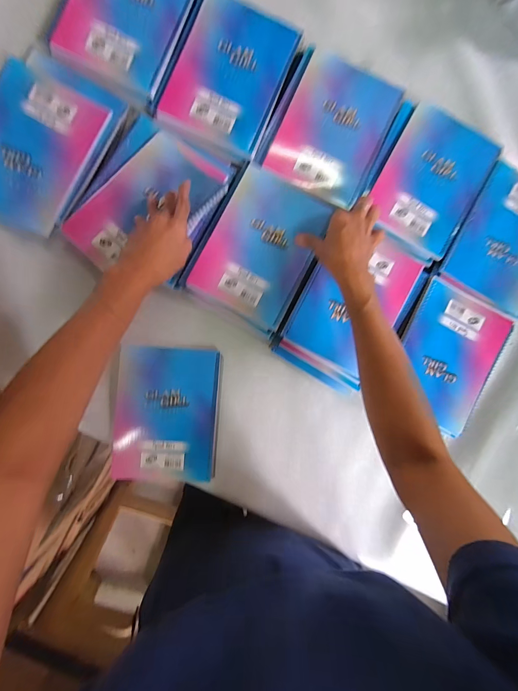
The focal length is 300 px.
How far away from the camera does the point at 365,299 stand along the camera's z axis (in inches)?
13.61

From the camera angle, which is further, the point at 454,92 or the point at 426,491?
the point at 454,92

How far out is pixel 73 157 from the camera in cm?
43.5

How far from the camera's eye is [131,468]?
445 mm

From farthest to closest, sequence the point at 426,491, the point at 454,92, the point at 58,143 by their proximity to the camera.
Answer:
the point at 454,92 → the point at 58,143 → the point at 426,491

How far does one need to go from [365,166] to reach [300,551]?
55.1 centimetres

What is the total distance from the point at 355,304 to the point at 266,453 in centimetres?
27.1

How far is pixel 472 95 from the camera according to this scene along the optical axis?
498mm

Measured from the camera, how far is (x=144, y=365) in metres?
0.450

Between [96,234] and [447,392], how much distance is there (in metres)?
0.572

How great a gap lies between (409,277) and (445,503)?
12.67 inches

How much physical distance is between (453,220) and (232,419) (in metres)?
0.462

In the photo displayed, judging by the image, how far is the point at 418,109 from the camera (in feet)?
1.530

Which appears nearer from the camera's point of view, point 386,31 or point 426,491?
point 426,491

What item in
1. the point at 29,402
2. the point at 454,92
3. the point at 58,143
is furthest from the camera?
the point at 454,92

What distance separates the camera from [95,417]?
456 mm

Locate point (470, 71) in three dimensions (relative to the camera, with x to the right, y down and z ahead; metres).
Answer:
(0.341, -0.441, 0.489)

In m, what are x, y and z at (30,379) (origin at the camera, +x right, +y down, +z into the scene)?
(-0.189, 0.028, 0.251)

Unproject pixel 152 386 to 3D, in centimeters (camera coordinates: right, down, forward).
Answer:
(-15.9, 6.2, 45.3)

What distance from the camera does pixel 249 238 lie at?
1.465 ft

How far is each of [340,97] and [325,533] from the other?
0.668 metres

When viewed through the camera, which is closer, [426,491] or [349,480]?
[426,491]

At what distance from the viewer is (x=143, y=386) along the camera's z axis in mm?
451
